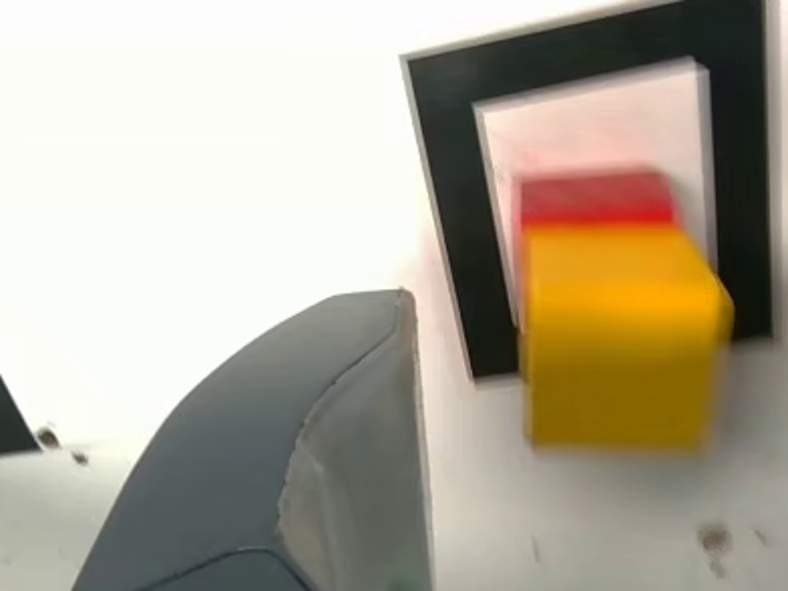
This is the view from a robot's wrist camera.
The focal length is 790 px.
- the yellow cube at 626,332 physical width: 4.2 cm.
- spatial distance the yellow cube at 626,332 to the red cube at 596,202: 5.3 cm.
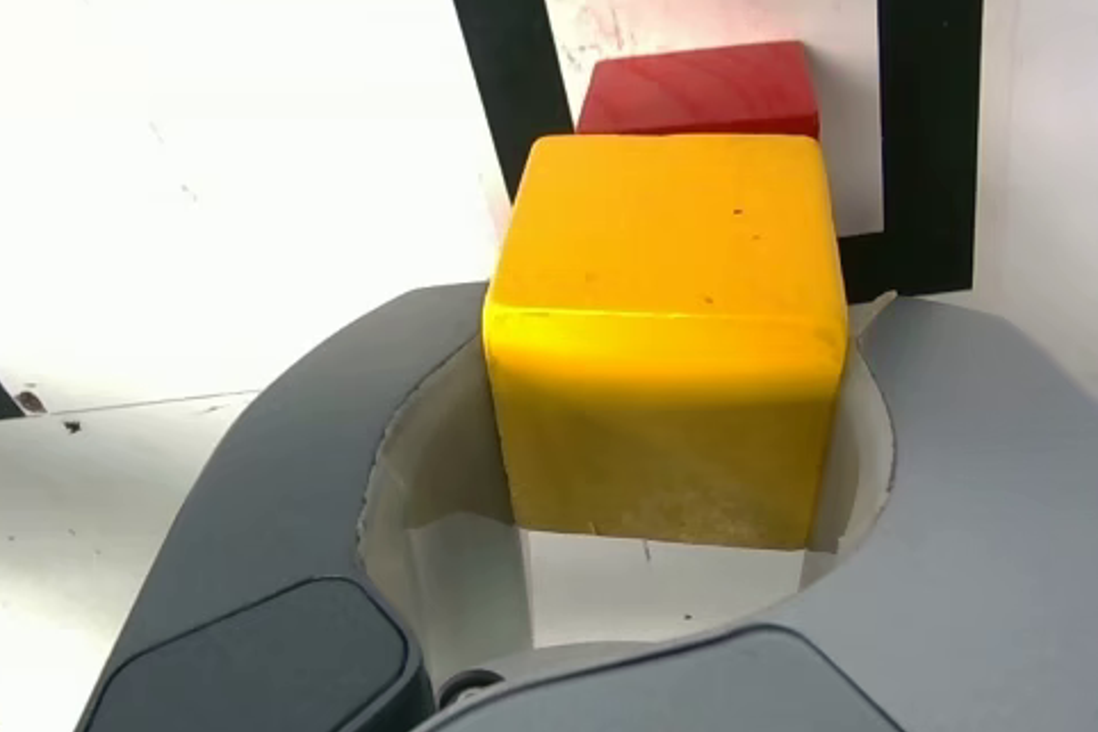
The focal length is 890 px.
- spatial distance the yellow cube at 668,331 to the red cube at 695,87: 8.1 cm.
